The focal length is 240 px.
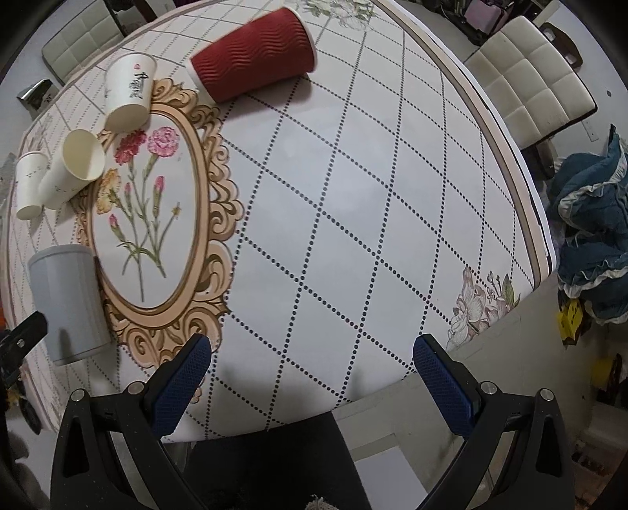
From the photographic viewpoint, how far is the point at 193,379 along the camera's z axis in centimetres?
8.7

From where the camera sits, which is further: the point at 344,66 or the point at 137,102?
the point at 344,66

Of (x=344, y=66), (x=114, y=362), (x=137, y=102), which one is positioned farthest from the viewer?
(x=344, y=66)

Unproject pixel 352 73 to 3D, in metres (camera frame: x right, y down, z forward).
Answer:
(0.046, -0.223, 0.211)

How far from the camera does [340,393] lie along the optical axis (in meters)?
0.194

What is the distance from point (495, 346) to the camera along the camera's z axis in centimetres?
98.3

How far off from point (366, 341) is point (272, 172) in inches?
6.62

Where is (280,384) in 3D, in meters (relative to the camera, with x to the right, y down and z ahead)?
(-0.028, 0.103, 0.192)

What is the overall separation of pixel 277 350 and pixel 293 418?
0.233ft

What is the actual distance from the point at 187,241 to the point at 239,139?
0.351ft

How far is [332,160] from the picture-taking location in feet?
0.668

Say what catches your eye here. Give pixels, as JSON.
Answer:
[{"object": "white chair", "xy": [526, 79]}]

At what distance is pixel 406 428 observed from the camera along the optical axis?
92.4cm

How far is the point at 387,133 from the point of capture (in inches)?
8.20

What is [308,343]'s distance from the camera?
0.641 ft

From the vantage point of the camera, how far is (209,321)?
0.192 meters

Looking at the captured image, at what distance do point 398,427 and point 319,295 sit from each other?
111.3 cm

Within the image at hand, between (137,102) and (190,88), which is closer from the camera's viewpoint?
(137,102)
